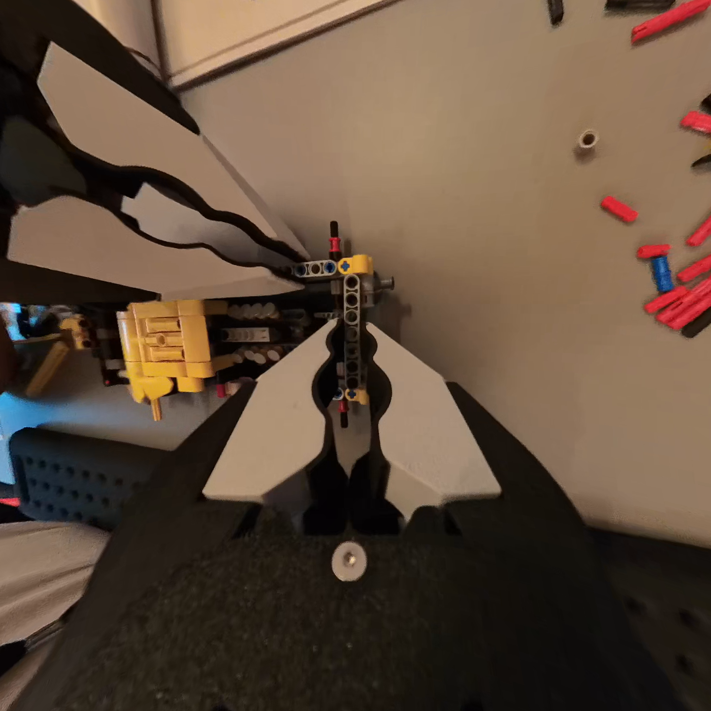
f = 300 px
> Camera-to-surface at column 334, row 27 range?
Roughly 6.5 inches.
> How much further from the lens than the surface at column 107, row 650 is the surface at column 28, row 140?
Roughly 2.3 inches.
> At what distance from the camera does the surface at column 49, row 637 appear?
Roughly 6.8 inches.
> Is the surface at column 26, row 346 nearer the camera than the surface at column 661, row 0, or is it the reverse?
The surface at column 661, row 0.
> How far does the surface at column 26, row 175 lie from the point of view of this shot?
Roughly 4.0 inches.
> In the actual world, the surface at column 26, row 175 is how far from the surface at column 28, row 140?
Roughly 0.4 inches.
